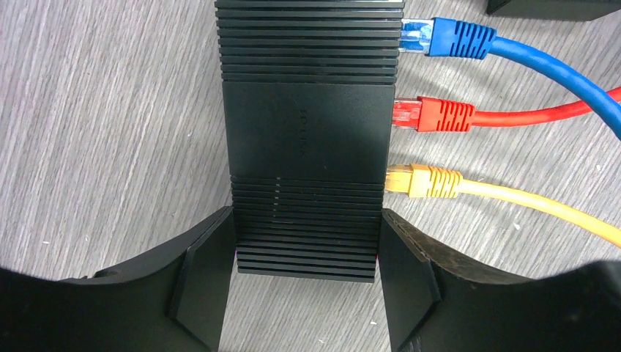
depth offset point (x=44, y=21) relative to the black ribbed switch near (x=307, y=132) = 4cm
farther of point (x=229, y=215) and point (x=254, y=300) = Point (x=254, y=300)
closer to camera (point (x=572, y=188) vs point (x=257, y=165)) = Point (x=257, y=165)
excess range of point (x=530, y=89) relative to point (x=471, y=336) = 10cm
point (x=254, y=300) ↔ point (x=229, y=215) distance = 8cm
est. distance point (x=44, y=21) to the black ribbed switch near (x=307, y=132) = 16cm
